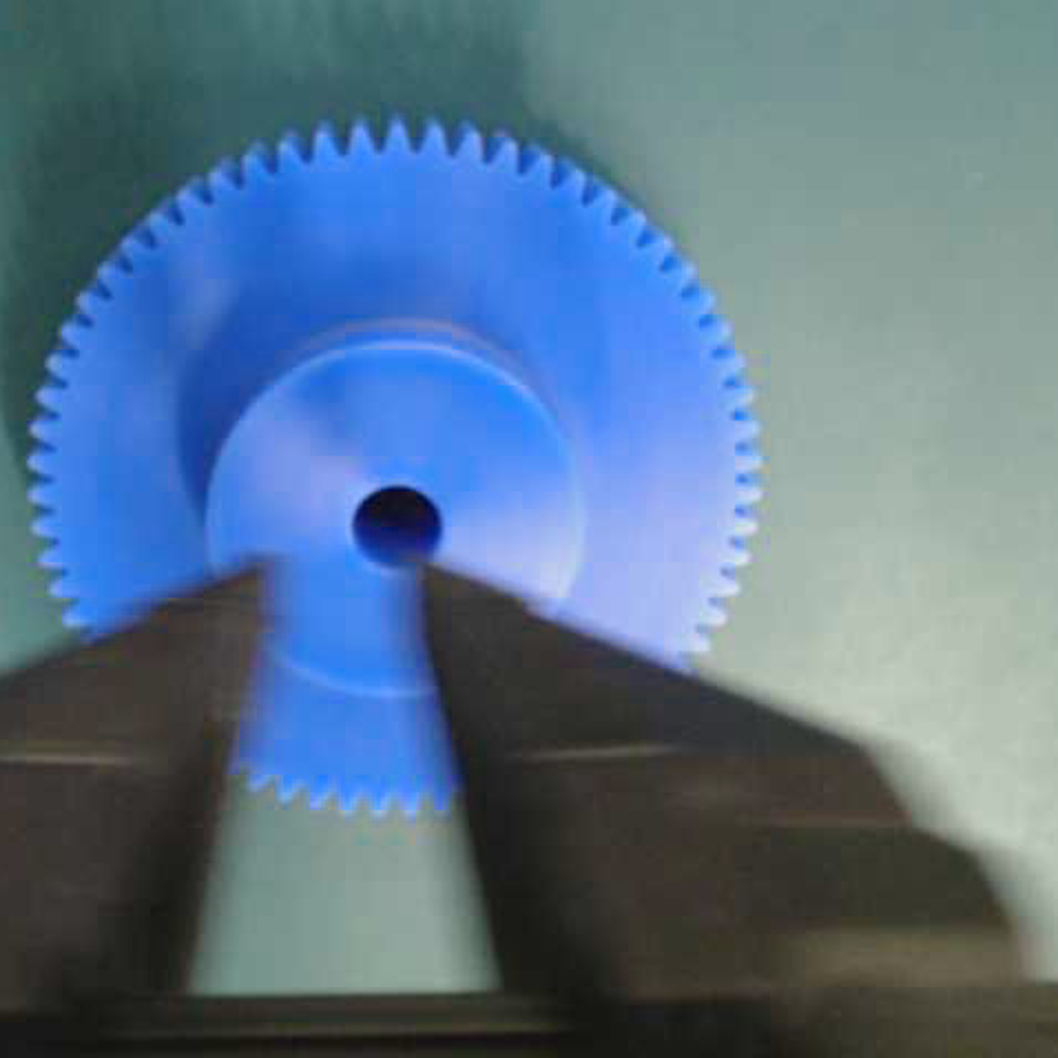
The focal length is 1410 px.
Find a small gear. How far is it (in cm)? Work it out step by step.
Position in the image: (368, 355)
Edge pixels: (89, 632), (690, 270)
Apparent size = sqrt((690 - 89)^2 + (632 - 270)^2) = 702 px
Physical size ≈ 10.1 cm
Distance = focal length * physical size / apparent size = 1410 * 10.1 / 702 = 20.3 cm
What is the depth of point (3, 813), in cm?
9.1
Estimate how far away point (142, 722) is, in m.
0.105
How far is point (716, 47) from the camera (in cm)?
19.3
